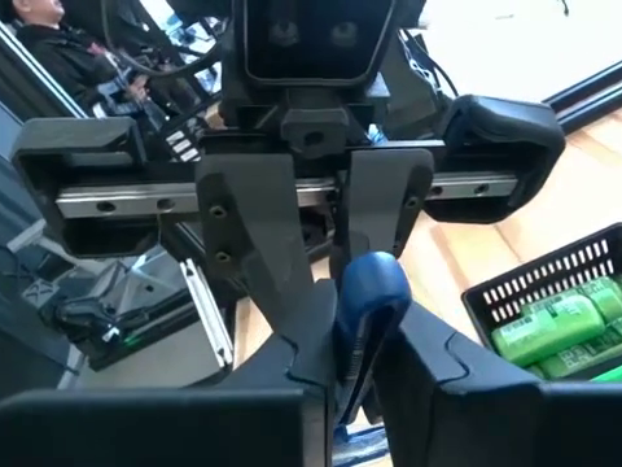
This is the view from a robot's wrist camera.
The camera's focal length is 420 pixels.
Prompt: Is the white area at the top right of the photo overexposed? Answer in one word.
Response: Yes

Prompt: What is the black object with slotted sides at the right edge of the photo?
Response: It is a black plastic basket.

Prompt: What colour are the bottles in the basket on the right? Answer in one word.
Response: Green

Prompt: Along the viewing direction, how far away is the spot at x=517, y=288?
Response: 38.8 centimetres.

